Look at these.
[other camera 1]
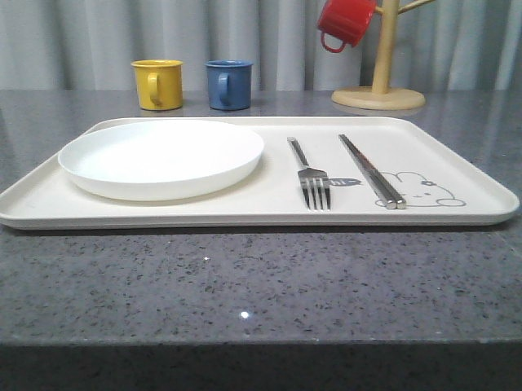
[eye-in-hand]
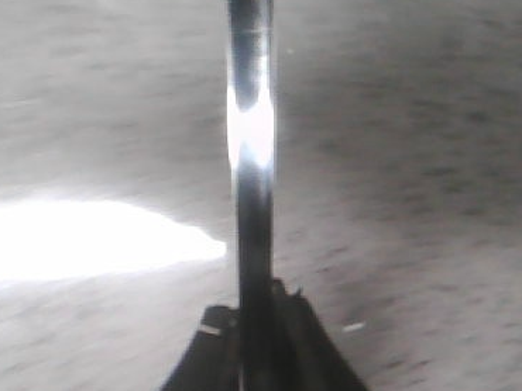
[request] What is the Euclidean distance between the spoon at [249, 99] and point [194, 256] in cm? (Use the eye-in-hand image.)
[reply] roughly 10.4 centimetres
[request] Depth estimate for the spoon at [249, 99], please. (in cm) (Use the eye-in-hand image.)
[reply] roughly 9.7 centimetres
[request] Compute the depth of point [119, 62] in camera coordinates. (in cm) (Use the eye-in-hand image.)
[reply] roughly 18.2 centimetres
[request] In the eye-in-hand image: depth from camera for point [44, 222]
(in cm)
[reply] roughly 19.1 centimetres
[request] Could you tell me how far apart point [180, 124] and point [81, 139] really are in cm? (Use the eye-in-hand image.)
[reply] roughly 2.7 centimetres
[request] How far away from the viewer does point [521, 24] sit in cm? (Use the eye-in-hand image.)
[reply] roughly 18.2 centimetres
